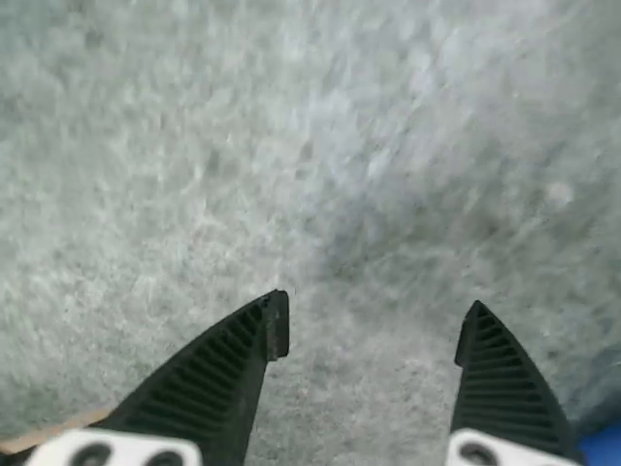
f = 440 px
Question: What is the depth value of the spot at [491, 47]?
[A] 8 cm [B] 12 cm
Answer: [B] 12 cm

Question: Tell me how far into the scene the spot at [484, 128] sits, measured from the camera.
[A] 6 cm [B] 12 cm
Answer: [B] 12 cm

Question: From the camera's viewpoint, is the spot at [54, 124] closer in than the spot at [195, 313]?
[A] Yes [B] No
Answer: [A] Yes

